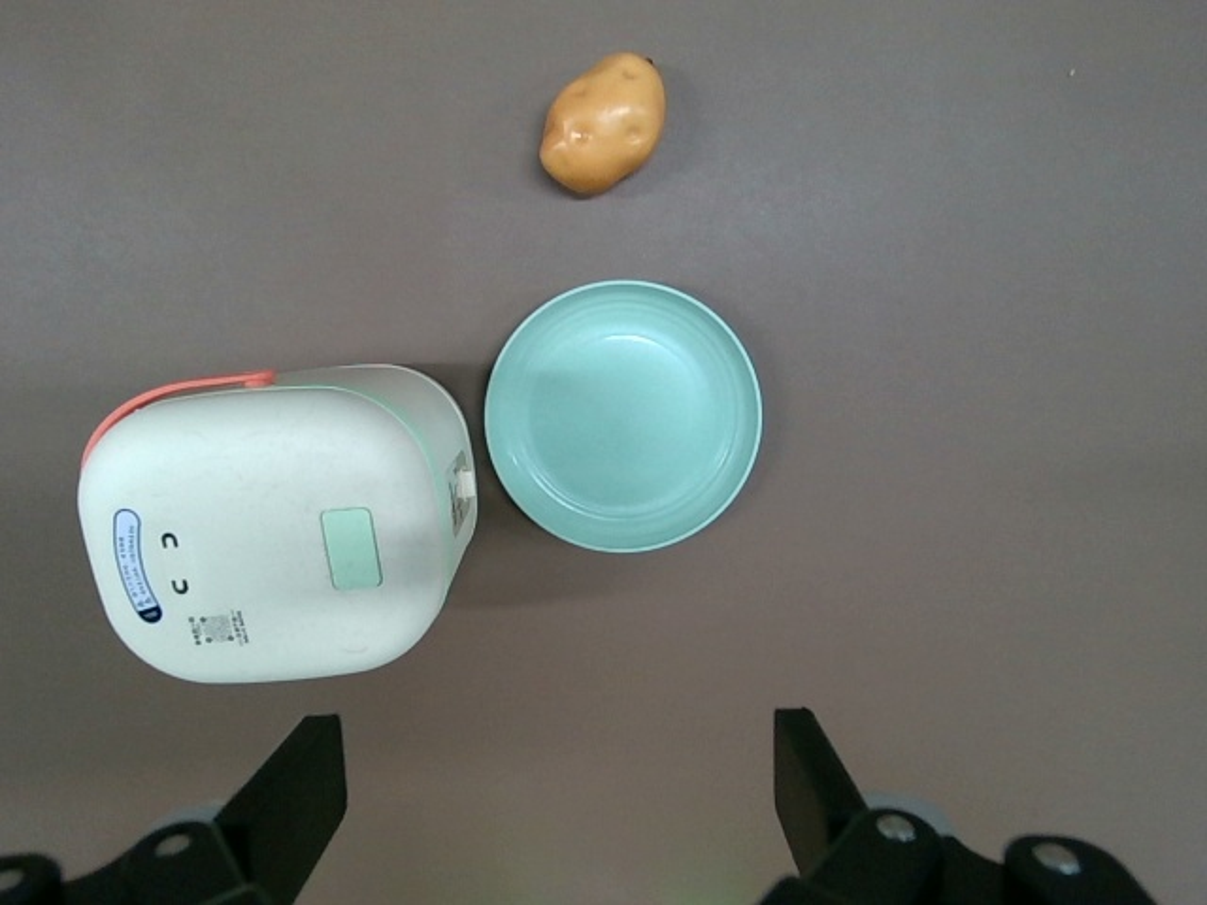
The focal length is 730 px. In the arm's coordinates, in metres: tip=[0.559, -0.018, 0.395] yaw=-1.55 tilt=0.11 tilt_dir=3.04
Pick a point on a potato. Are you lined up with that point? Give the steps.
Potato: pixel (606, 125)
Where the gripper would land: (607, 400)
Offset right in the picture ≈ 0.004 m
Offset up in the picture ≈ 0.181 m
Picture right, in the arm's axes = (cos(yaw), sin(yaw)) = (cos(-1.55), sin(-1.55)) = (0.021, -1.000)
Picture up, in the arm's axes = (-sin(yaw), cos(yaw)) = (1.000, 0.021)
Move = offset right × picture right + offset up × picture up = 0.004 × (0.021, -1.000) + 0.181 × (1.000, 0.021) = (0.181, 0.000) m
Target = tip + move = (0.559, -0.018) + (0.181, 0.000) = (0.740, -0.018) m
Distance to move = √(0.181² + 0.000²) = 0.181 m
Lined up (within 0.02 m)? 0.181 ≥ 0.02, so no
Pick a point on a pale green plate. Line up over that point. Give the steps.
Pale green plate: pixel (621, 415)
Where the gripper would land: (607, 400)
Offset right in the picture ≈ 0.010 m
Offset up in the picture ≈ -0.012 m
Picture right, in the arm's axes = (cos(yaw), sin(yaw)) = (cos(-1.55), sin(-1.55)) = (0.021, -1.000)
Picture up, in the arm's axes = (-sin(yaw), cos(yaw)) = (1.000, 0.021)
Move = offset right × picture right + offset up × picture up = 0.010 × (0.021, -1.000) + (-0.012) × (1.000, 0.021) = (-0.012, -0.010) m
Target = tip + move = (0.559, -0.018) + (-0.012, -0.010) = (0.547, -0.028) m
Distance to move = √((-0.012)² + (-0.010)²) = 0.016 m
Lined up to begin with (within 0.02 m)? 0.016 < 0.02, so yes
